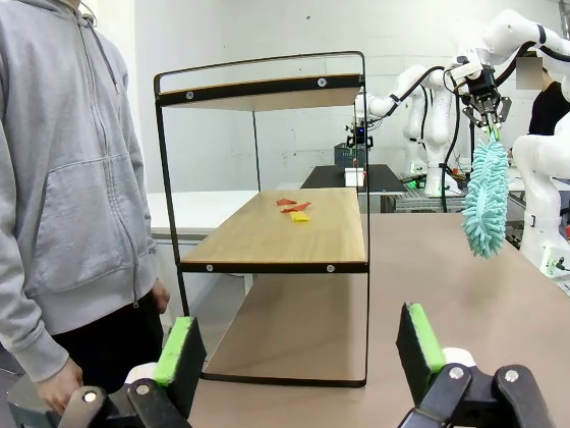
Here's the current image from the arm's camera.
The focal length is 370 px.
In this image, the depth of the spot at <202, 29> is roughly 284.6 cm.
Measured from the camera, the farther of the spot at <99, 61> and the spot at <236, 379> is the spot at <99, 61>.
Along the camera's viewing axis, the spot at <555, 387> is 31.9 cm out.
